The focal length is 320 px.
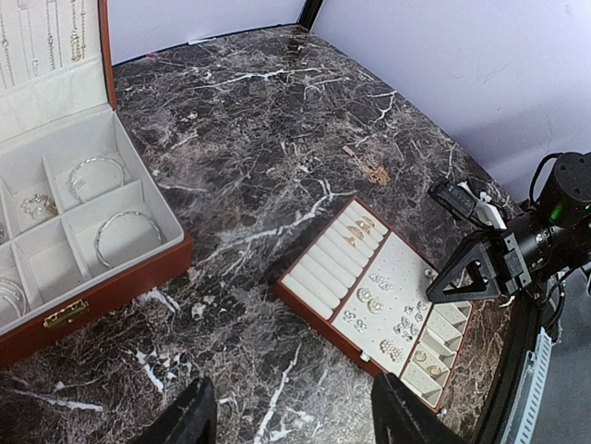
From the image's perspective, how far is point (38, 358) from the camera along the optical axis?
0.19 m

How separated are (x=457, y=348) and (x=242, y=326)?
0.24m

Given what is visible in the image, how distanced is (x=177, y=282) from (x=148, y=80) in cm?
31.2

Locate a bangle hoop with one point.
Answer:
(126,214)

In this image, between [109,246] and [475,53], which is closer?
[109,246]

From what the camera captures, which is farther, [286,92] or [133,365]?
[286,92]

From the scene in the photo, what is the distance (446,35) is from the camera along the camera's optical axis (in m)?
0.55

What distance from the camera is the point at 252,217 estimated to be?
13.34 inches

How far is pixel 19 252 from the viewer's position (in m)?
0.21

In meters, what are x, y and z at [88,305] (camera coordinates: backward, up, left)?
(-0.195, -0.060, 0.146)

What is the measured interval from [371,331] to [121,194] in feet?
0.88

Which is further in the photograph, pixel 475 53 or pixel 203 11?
pixel 475 53

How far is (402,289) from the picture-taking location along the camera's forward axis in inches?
12.73

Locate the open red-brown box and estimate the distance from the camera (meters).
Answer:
[102,296], 0.207 meters

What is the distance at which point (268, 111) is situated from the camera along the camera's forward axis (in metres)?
0.45

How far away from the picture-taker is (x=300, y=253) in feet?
1.09

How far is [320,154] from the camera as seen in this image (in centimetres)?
43.1

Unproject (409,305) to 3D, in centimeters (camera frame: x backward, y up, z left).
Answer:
(-31.4, -8.8, -13.0)

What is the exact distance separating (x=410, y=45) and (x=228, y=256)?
645 mm
